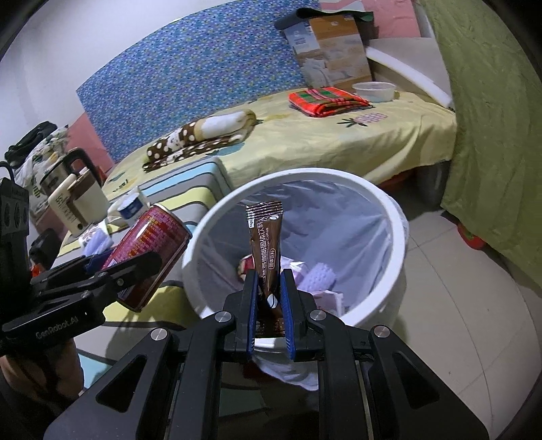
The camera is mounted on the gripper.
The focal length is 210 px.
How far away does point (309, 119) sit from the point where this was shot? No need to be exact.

0.69m

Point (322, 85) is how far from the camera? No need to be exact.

0.98m

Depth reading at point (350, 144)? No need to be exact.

0.52m

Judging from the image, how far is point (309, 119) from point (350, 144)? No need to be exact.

0.24m

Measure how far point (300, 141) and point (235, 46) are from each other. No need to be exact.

1.08m

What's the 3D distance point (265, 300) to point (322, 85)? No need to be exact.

1.26m

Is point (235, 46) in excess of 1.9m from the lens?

nope

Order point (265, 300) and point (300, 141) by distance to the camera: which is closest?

point (265, 300)

